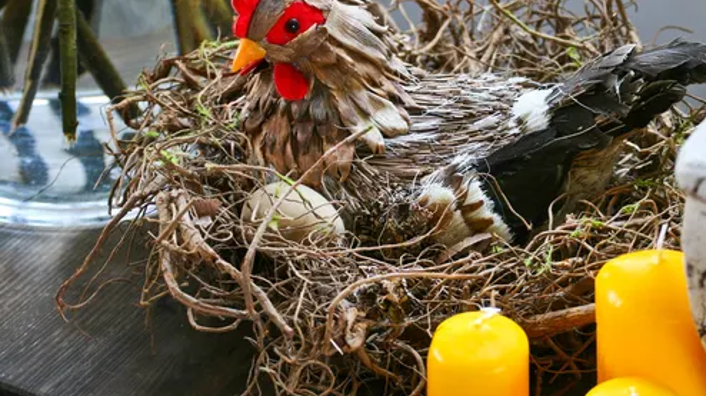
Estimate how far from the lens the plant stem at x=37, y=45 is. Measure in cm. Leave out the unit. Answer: 93.3
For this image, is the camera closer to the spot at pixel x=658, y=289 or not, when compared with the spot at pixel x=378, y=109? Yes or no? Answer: Yes.
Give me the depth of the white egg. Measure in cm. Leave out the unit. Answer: 82.5
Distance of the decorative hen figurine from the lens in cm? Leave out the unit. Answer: 87.2
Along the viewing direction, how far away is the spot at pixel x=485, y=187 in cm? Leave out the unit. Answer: 84.4
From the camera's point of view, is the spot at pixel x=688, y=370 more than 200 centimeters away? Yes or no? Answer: No.
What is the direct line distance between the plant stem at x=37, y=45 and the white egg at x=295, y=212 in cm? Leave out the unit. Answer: 22.0
